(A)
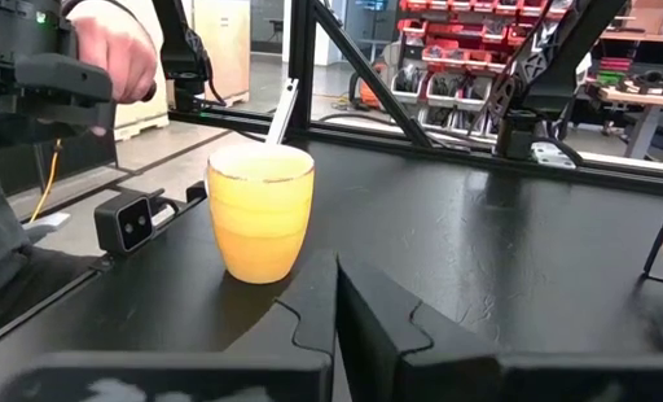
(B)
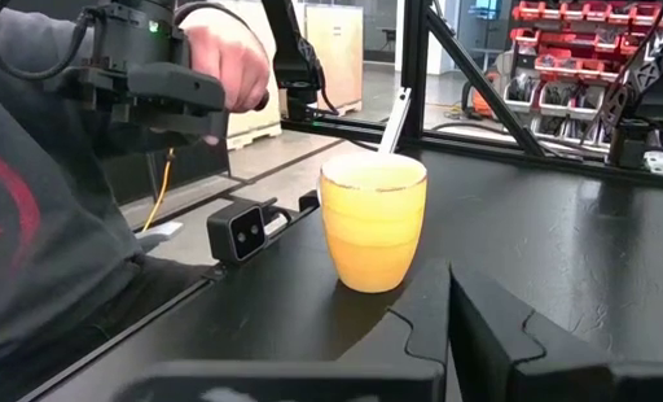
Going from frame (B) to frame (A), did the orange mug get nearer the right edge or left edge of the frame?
left edge

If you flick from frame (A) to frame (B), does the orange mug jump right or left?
right

